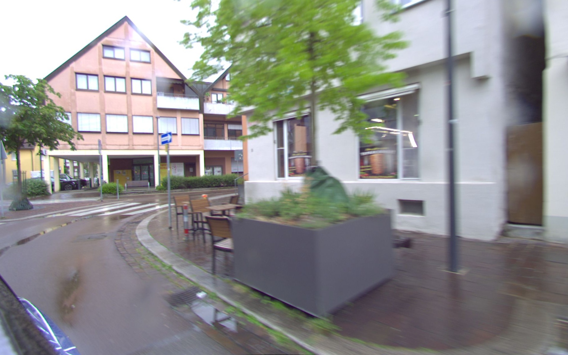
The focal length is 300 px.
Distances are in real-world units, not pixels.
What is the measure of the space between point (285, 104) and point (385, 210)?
1.68 metres

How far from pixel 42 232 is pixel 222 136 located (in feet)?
82.7

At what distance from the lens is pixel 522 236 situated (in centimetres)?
521

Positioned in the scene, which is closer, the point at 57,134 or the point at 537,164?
the point at 537,164

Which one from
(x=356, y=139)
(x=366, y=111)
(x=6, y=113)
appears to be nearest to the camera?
(x=366, y=111)

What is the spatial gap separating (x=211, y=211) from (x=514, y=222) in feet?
19.9

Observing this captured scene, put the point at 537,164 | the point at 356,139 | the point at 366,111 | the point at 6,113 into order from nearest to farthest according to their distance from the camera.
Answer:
the point at 366,111
the point at 537,164
the point at 356,139
the point at 6,113

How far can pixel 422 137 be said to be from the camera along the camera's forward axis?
21.5 ft

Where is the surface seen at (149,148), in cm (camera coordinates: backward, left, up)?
(-2609, 1153, 242)

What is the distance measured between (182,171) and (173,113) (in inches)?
232

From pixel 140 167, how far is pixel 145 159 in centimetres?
347

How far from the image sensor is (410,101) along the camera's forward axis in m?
6.39

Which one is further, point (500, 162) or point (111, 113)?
point (111, 113)

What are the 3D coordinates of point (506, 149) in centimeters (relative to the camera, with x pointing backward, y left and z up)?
(-558, -429, 49)

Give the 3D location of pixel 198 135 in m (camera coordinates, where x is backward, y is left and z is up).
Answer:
(-27.87, 7.63, 3.73)

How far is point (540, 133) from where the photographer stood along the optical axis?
5212 millimetres

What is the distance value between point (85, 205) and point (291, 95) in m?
16.2

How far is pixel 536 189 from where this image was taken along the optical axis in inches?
210

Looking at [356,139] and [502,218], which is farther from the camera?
[356,139]

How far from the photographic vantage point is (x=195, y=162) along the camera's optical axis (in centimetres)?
3039

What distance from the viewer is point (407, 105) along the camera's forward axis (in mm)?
6343

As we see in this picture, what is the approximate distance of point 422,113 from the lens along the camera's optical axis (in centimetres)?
647

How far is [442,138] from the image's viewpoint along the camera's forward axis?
586 cm
